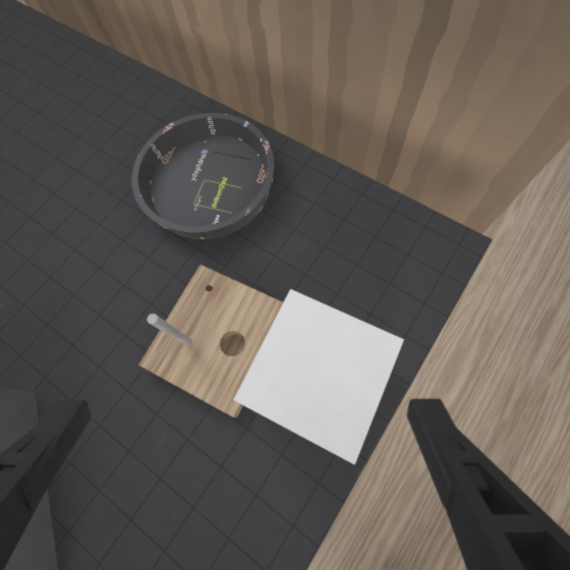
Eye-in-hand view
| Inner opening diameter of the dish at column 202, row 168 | 0.10 metres |
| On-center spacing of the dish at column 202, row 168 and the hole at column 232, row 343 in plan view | 0.13 metres |
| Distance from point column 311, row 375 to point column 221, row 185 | 0.17 metres |
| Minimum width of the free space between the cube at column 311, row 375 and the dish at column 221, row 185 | 0.08 metres |
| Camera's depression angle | 69° |
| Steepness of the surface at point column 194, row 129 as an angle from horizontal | 76° |
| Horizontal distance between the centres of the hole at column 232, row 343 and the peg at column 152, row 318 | 0.03 metres |
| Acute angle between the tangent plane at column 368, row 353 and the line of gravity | 90° |
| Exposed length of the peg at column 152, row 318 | 0.06 metres |
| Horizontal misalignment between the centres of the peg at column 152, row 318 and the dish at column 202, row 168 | 0.13 metres |
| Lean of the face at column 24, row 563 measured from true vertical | 0° |
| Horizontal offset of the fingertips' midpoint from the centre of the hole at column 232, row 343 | 0.05 metres |
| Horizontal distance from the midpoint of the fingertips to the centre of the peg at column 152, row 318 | 0.07 metres |
